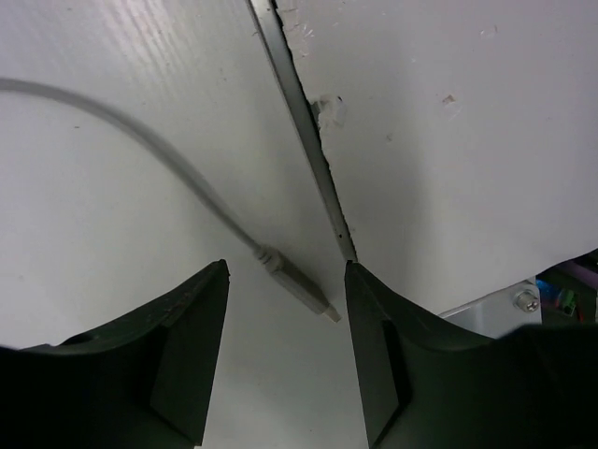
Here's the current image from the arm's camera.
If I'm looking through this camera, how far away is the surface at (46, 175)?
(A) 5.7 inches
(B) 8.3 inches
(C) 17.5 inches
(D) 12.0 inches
A
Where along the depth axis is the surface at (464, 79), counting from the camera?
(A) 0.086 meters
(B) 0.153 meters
B
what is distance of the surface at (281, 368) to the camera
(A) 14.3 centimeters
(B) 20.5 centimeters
B
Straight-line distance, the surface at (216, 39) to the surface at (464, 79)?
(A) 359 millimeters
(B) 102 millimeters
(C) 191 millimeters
B
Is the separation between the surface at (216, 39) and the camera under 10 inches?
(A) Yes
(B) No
A
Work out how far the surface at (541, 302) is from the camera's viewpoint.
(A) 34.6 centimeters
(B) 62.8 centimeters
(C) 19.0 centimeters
C
